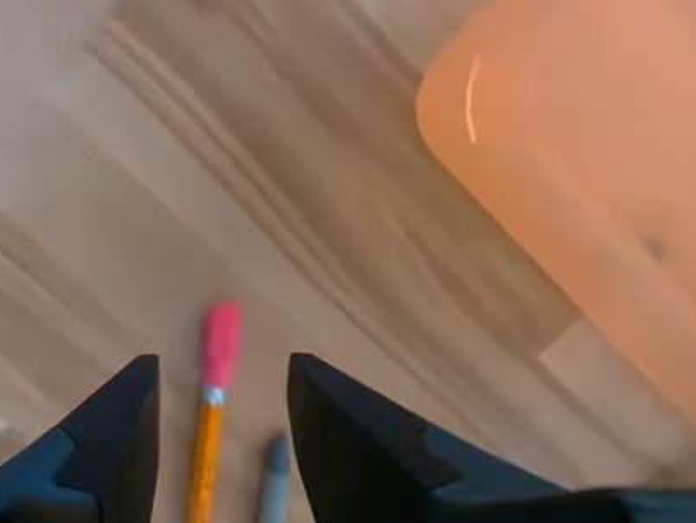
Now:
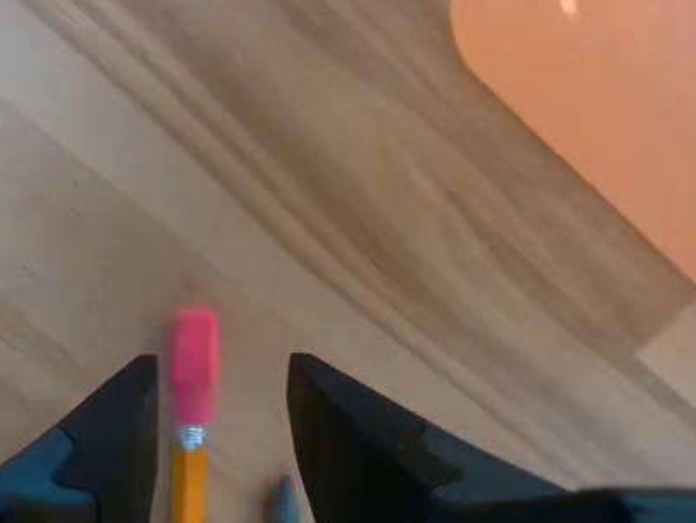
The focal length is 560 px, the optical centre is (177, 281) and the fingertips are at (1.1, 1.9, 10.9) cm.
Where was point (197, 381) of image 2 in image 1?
[223, 356]
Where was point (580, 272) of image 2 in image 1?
[500, 295]
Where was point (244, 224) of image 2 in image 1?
[263, 243]
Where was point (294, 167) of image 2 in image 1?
[302, 206]
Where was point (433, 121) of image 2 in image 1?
[403, 183]
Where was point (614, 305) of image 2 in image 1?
[522, 320]
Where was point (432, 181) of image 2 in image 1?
[399, 223]
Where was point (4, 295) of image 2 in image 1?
[84, 285]
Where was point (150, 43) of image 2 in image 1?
[205, 111]
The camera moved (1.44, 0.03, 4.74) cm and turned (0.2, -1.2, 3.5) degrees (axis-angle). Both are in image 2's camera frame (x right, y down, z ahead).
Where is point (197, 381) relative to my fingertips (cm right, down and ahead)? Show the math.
In image 1: (223, 356)
Lens distortion: small
Without the rotation = (223, 356) rotated by (-0.2, 1.2, -3.5) degrees = (239, 355)
Shift in x = 239 − 197 = 42 px
Pixels from centre = 239 − 177 = 62 px
Depth = (focal length × move right − pixels from centre × move ahead) ÷ shift = (560 × 1.44 − 62 × 4.74) ÷ 42 = (806.4 − 293.88) ÷ 42 = 512.52 ÷ 42 = 12.2 cm
Right of the camera = (x − centre x) × depth ÷ focal length = (197 − 177) × 12.2 ÷ 560 = 0.4 cm
Down from the camera = (y − centre y) × depth ÷ focal length = (381 − 281) × 12.2 ÷ 560 = 2.2 cm
Offset = (right, down, depth) − fingertips = (0.4, 2.2, 12.2) − (1.1, 1.9, 10.9) = (-0.7, 0.3, 1.3) cm
Between the fingers? maybe
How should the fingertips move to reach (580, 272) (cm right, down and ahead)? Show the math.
In image 1: (500, 295)
Lens distortion: small
Without the rotation = (500, 295) rotated by (-0.2, 1.2, -3.5) degrees = (516, 277)
Shift in x = 516 − 580 = -64 px
Pixels from centre = 516 − 177 = 339 px
Depth = (focal length × move right − pixels from centre × move ahead) ÷ shift = (560 × 1.44 − 339 × 4.74) ÷ (-64) = (806.4 − 1606.86) ÷ (-64) = -800.46 ÷ (-64) = 12.5 cm
Right of the camera = (x − centre x) × depth ÷ focal length = (580 − 177) × 12.5 ÷ 560 = 9.0 cm
Down from the camera = (y − centre y) × depth ÷ focal length = (272 − 281) × 12.5 ÷ 560 = -0.2 cm
Offset = (right, down, depth) − fingertips = (9.0, -0.2, 12.5) − (1.1, 1.9, 10.9) = (7.9, -2.1, 1.6) cm
Between the fingers? no
